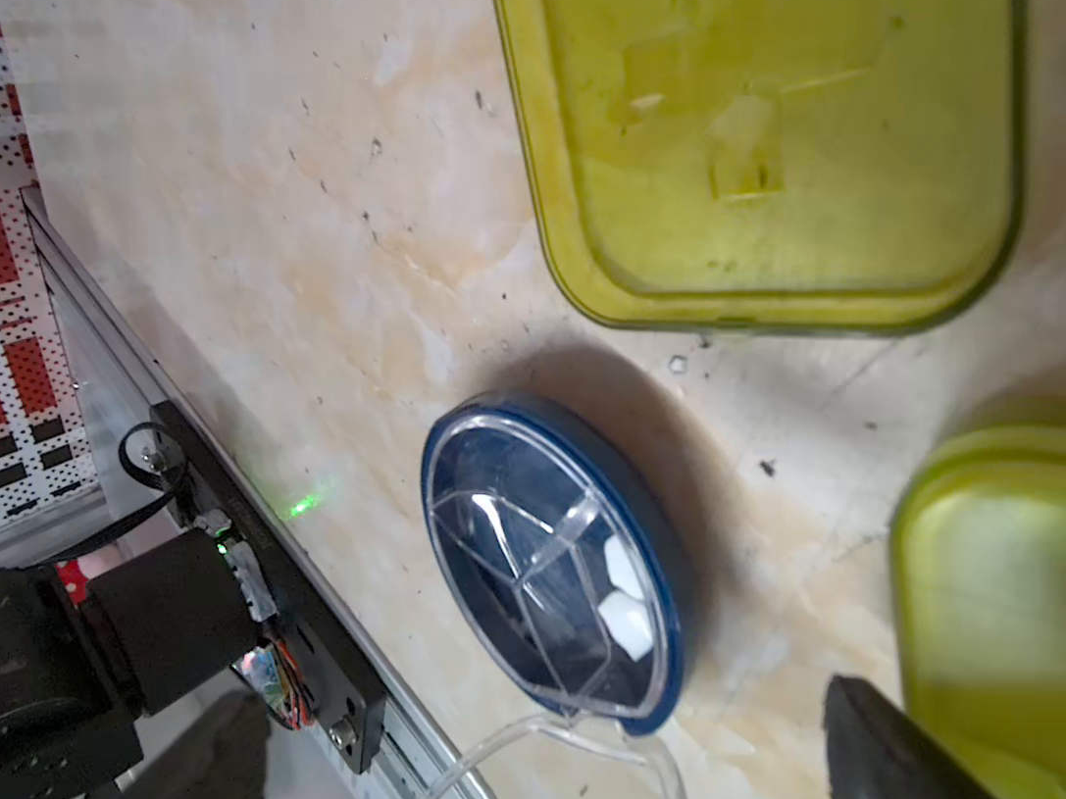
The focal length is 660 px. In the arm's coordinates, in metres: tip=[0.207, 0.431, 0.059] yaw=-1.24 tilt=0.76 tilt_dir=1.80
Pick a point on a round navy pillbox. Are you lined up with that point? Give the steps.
Round navy pillbox: at (553, 565)
Spot straight below the gripper: (667, 619)
Error right in the image ~ -0.028 m
Error up in the image ~ -0.005 m (as if seen from straight overhead; perspective puts the point's pixel above the landing spot)
Image right, in the arm's axes = (cos(yaw), sin(yaw)) = (cos(-1.24), sin(-1.24)) = (0.325, -0.946)
Image up, in the arm's axes = (-sin(yaw), cos(yaw)) = (0.946, 0.325)
Move = error right * image right + error up * image up = -0.028 * (0.325, -0.946) + (-0.005) * (0.946, 0.325) = (-0.014, 0.025) m
Target = tip + move = (0.207, 0.431) + (-0.014, 0.025) = (0.193, 0.456) m
Length of the move = sqrt((-0.014)**2 + 0.025**2) = 0.029 m
Lined up (within 0.02 m)? 0.029 >= 0.02, so no
